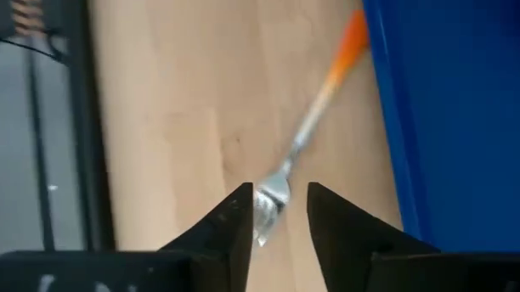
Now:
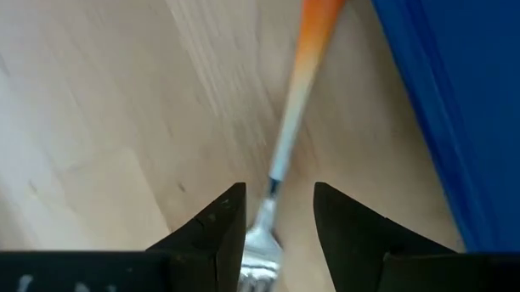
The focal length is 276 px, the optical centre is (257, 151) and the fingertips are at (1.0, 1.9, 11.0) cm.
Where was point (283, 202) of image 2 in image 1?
[298, 163]
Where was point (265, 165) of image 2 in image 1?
[293, 137]
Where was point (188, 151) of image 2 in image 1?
[248, 118]
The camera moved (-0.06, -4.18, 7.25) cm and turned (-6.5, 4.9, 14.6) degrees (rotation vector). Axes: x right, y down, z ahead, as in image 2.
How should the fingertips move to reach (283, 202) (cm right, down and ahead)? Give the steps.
In image 1: (298, 163)
Lens distortion: small
With the camera's turn undone = (298, 163) rotated by (6.5, -4.9, -14.6) degrees = (272, 124)
Shift in y = 124 − 202 = -78 px
Pixels from centre = 124 − 151 = -27 px
Depth = (focal length × move down − pixels from centre × move ahead) ÷ shift = (276 × (-4.18) − (-27) × 7.25) ÷ (-78) = (-1153.68 − (-195.75)) ÷ (-78) = -957.93 ÷ (-78) = 12.3 cm
Right of the camera = (x − centre x) × depth ÷ focal length = (283 − 257) × 12.3 ÷ 276 = 1.2 cm
Down from the camera = (y − centre y) × depth ÷ focal length = (202 − 151) × 12.3 ÷ 276 = 2.3 cm
From the fingertips = (right, down, depth) − fingertips = (1.2, 2.3, 12.3) − (1.0, 1.9, 11.0) = (0.2, 0.4, 1.3) cm
Between the fingers? maybe
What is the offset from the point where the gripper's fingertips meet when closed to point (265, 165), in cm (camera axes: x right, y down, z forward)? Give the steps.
In image 1: (293, 137)
Lens distortion: small
With the camera's turn undone = (293, 137) rotated by (6.5, -4.9, -14.6) degrees = (261, 100)
Shift in y = 100 − 165 = -65 px
Pixels from centre = 100 − 151 = -51 px
Depth = (focal length × move down − pixels from centre × move ahead) ÷ shift = (276 × (-4.18) − (-51) × 7.25) ÷ (-65) = (-1153.68 − (-369.75)) ÷ (-65) = -783.93 ÷ (-65) = 12.1 cm
Right of the camera = (x − centre x) × depth ÷ focal length = (265 − 257) × 12.1 ÷ 276 = 0.4 cm
Down from the camera = (y − centre y) × depth ÷ focal length = (165 − 151) × 12.1 ÷ 276 = 0.6 cm
From the fingertips = (right, down, depth) − fingertips = (0.4, 0.6, 12.1) − (1.0, 1.9, 11.0) = (-0.6, -1.3, 1.1) cm
Between the fingers? maybe
